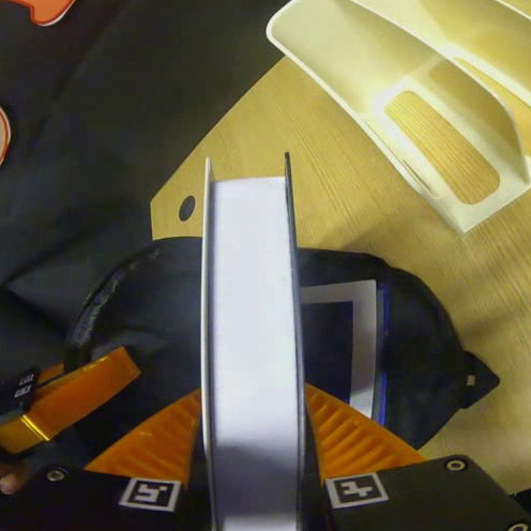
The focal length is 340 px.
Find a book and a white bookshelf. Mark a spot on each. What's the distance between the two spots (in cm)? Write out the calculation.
Book: pixel (252, 328), depth ~ 12.1 cm
White bookshelf: pixel (466, 60), depth ~ 27.7 cm
Offset in the image plane ~ 38.6 cm
Depth offset = 27.7 - 12.1 = 15.6 cm
Straight-line distance = sqrt(offset in the image plane**2 + depth offset**2) = sqrt(38.6**2 + 15.6**2) = 41.6 cm
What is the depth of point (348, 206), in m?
0.379
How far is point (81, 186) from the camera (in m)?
0.666
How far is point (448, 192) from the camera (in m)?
0.283
